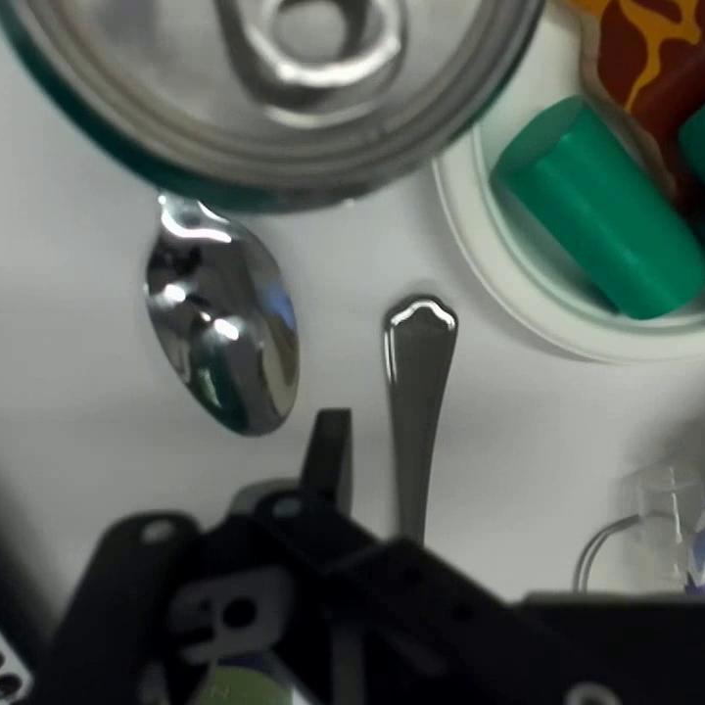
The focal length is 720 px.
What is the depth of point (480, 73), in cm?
8.3
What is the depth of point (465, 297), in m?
0.223
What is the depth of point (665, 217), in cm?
19.7
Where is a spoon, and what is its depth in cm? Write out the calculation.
Pixel: (223, 333)
Edge pixels: (158, 339), (284, 285)
Apparent span = √((284 - 158)² + (339 - 285)²) = 137 px
True span ≈ 3.8 cm
Distance = focal length × true span / apparent span = 720 × 3.8 / 137 = 20.0 cm
